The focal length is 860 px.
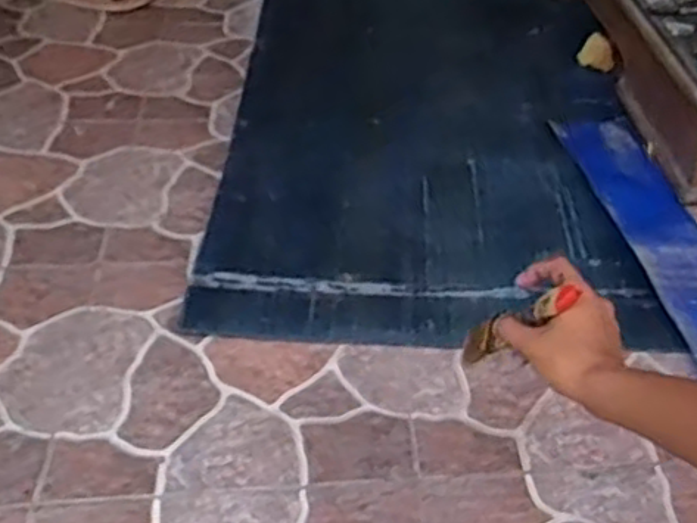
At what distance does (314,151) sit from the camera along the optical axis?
1.430 metres

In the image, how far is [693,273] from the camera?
1.181 meters

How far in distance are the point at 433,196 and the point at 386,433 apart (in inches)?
19.52

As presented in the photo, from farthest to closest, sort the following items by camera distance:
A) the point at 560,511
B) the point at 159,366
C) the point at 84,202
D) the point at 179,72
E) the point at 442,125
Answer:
1. the point at 179,72
2. the point at 442,125
3. the point at 84,202
4. the point at 159,366
5. the point at 560,511

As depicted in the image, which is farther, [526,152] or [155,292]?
[526,152]

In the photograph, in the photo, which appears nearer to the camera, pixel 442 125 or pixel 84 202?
pixel 84 202

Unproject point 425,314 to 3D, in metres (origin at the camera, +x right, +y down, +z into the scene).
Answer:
(0.101, 0.070, 1.131)

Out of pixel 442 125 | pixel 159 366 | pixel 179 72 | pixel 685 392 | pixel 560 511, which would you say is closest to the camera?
pixel 685 392

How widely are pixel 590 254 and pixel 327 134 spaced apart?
0.493 m

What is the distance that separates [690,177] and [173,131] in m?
0.856

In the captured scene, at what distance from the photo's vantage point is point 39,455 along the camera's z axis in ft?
3.125

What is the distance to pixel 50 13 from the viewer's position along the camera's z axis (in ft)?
5.982

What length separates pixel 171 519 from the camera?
2.913 feet

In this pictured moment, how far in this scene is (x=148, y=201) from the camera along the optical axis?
132.7 centimetres

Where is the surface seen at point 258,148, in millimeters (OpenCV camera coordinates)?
(-141, -180, 1418)

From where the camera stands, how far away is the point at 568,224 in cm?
128.4

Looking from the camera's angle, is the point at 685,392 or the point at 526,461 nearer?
the point at 685,392

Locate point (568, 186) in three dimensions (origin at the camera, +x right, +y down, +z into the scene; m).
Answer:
(0.353, -0.121, 1.365)

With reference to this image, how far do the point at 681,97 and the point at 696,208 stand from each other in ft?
0.586

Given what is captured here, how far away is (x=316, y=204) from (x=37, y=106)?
56.3 cm

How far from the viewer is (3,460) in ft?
3.109

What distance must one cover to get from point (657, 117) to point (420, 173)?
16.71 inches

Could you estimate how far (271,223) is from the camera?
4.167 feet
